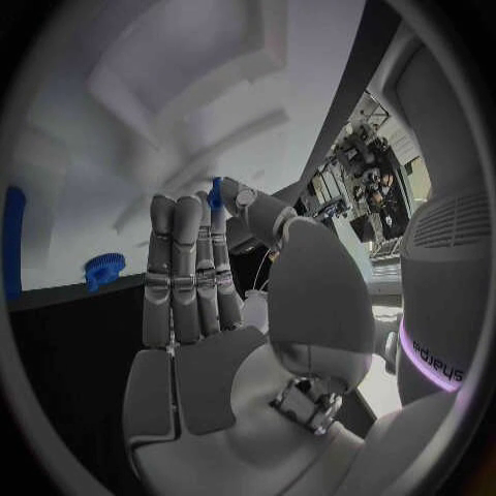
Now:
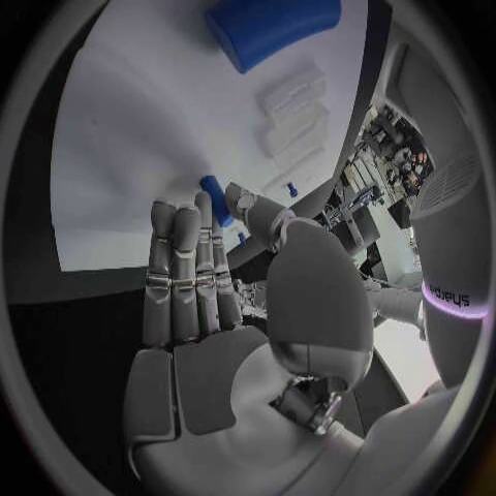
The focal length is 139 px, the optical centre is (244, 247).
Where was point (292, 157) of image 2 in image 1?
[214, 124]
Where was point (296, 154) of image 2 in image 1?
[221, 118]
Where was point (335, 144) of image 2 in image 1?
[309, 123]
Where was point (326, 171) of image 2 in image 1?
[290, 169]
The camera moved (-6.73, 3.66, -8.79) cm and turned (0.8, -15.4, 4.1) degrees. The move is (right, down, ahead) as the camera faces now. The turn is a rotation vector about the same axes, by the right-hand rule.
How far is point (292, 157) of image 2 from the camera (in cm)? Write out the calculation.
Same point in image 1: (214, 124)
Lens distortion: too large to triangulate
Depth by eye ~ 16.3 cm
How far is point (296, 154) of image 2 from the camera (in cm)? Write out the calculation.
Same point in image 1: (221, 118)
Lens distortion: too large to triangulate
Depth by eye ~ 16.1 cm
